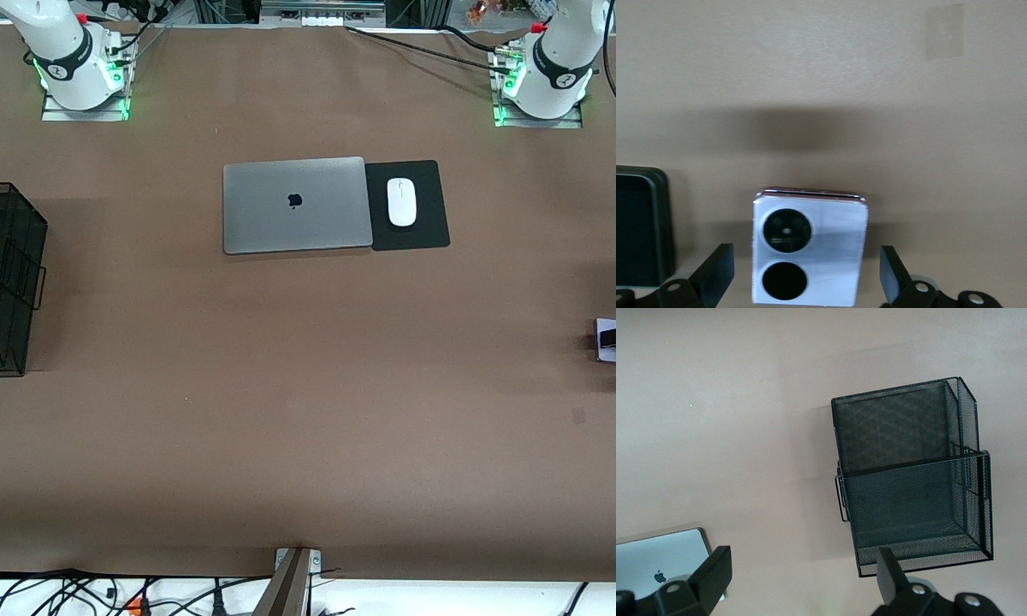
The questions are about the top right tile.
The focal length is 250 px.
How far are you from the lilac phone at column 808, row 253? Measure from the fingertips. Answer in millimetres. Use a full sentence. The lilac phone at column 808, row 253 sits 5mm from the gripper's fingertips.
